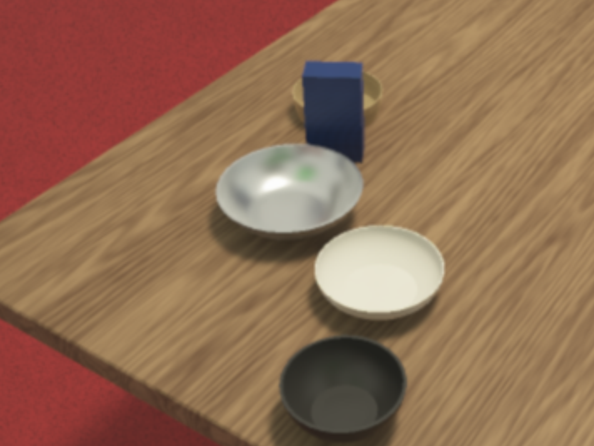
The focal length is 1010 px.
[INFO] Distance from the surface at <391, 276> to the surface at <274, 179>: 205 mm
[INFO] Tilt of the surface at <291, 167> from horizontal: 44 degrees
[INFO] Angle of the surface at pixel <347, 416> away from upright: 90 degrees
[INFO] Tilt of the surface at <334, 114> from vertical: 0 degrees
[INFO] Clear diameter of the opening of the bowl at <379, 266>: 124 mm
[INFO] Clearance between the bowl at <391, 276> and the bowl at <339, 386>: 41 mm
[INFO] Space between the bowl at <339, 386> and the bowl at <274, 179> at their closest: 155 mm
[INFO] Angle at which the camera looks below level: 39 degrees
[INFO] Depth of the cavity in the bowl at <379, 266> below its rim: 29 mm
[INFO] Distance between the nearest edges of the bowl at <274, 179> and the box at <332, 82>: 20 mm
